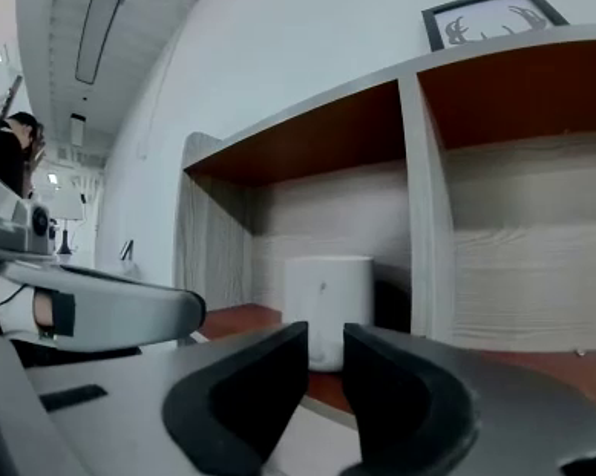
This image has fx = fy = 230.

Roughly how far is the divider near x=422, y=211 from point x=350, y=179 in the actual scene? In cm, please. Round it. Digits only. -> 19
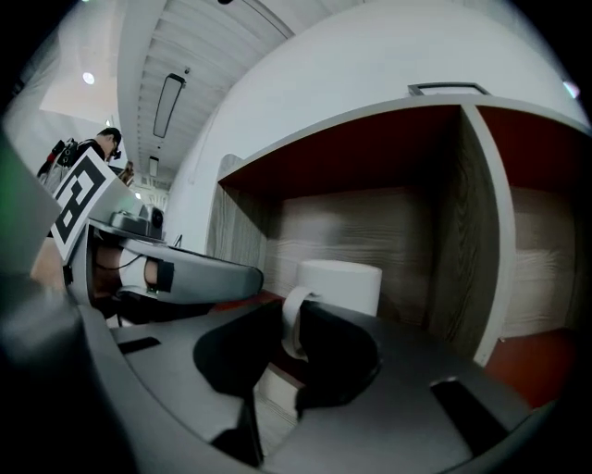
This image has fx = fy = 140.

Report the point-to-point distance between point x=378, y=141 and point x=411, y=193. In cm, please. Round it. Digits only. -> 11
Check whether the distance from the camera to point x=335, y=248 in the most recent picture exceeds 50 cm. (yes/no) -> No.
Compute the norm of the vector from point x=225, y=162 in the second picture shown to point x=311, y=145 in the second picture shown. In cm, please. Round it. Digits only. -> 19
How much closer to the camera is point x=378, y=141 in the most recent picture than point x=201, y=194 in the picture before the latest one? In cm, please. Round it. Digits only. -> 24
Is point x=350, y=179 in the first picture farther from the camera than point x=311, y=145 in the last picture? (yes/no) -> Yes.
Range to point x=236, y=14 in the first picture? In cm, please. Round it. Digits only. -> 60
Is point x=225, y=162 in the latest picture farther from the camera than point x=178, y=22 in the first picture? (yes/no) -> No.
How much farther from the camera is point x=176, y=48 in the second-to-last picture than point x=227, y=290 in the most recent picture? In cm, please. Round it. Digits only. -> 106
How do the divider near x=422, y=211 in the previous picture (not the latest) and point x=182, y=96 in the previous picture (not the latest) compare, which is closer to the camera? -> divider near x=422, y=211 in the previous picture (not the latest)
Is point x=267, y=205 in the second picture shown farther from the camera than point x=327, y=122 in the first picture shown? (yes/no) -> Yes.
